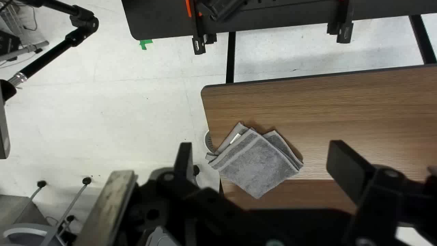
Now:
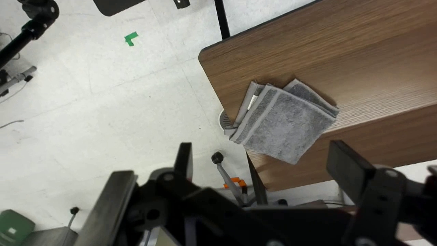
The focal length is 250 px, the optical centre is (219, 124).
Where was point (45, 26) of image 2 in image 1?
[85, 37]
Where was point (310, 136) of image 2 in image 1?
[276, 179]
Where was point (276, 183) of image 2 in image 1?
hidden
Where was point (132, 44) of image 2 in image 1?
[145, 48]
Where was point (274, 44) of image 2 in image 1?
[264, 99]
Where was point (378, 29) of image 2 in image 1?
[345, 111]
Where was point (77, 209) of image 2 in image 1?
[44, 183]
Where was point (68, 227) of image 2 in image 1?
[30, 199]
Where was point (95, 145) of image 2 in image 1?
[82, 128]
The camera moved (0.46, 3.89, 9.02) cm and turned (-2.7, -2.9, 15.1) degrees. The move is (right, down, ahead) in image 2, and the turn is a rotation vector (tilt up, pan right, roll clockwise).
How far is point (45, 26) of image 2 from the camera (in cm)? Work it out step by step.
Same point in image 1: (85, 37)
Lens distortion: small
Corrected for the turn = (85, 37) rotated by (2.7, 2.9, -15.1) degrees = (80, 62)
Shift in y = 62 - 26 = 36 px
Pixels from centre = 62 - 124 = -62 px
Depth = (focal length · move down - pixels from centre · move ahead) / shift = (250 · 3.89 - (-62) · 9.02) / 36 = (972.5 - (-559.24)) / 36 = 1531.74 / 36 = 42.5 cm
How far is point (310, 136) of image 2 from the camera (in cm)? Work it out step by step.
Same point in image 1: (276, 179)
Lens distortion: small
Corrected for the turn = (276, 179) rotated by (2.7, 2.9, -15.1) degrees = (300, 149)
Shift in y = 149 - 136 = 13 px
Pixels from centre = 149 - 124 = 25 px
Depth = (focal length · move down - pixels from centre · move ahead) / shift = (250 · 3.89 - 25 · 9.02) / 13 = (972.5 - 225.5) / 13 = 747 / 13 = 57.5 cm
